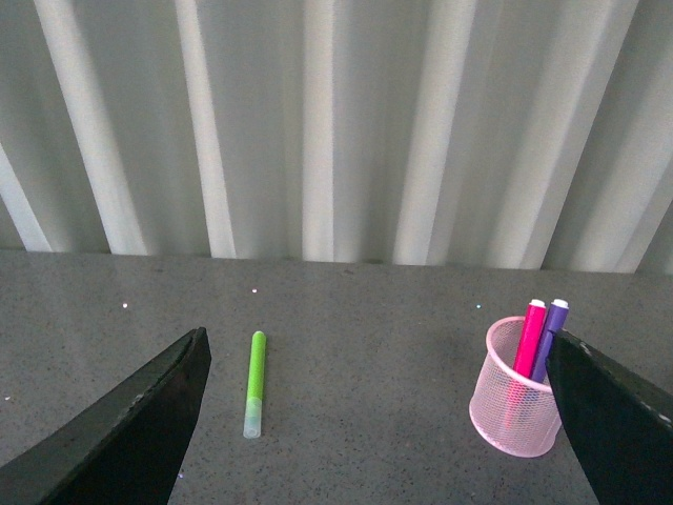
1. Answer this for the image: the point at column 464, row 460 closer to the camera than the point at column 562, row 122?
yes
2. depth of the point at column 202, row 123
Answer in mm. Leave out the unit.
533
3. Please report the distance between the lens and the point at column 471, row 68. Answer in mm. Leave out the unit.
512
